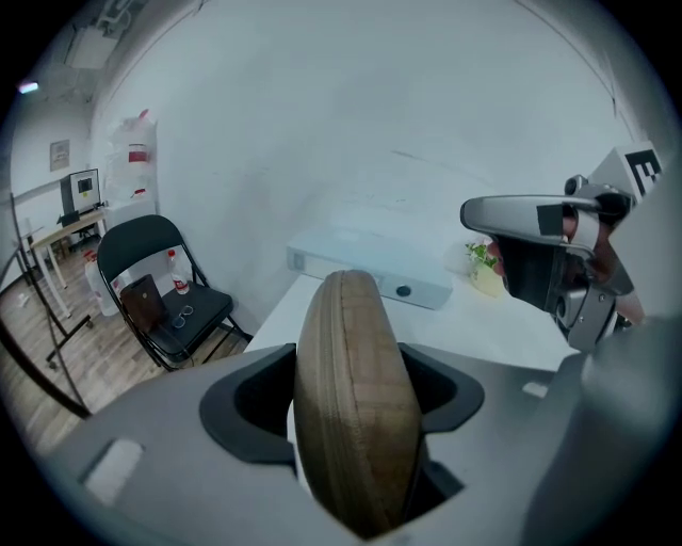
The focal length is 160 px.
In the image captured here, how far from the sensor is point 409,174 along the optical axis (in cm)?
39.6

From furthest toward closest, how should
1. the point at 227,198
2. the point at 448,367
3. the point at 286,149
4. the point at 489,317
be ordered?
the point at 227,198, the point at 286,149, the point at 489,317, the point at 448,367

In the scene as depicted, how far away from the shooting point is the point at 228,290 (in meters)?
0.724

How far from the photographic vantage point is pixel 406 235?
475 millimetres

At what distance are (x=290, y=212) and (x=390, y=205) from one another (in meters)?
0.320

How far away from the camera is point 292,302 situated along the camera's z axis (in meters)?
0.275

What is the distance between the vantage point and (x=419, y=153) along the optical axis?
1.197ft

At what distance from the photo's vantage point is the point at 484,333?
27.1 centimetres

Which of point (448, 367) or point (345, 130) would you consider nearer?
point (448, 367)

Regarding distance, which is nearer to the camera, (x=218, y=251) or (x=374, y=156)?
(x=374, y=156)

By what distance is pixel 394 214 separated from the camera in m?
0.455

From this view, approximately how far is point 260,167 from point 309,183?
0.187 meters

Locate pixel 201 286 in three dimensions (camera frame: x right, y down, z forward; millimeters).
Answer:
(-743, 82, 690)

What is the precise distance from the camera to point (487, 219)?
0.090 meters

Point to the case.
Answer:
(358, 405)

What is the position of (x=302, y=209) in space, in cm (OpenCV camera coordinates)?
(-13.1, -19.9, 49.4)

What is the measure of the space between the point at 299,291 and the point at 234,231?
48.6 centimetres

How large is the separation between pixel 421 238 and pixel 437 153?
25.8 centimetres
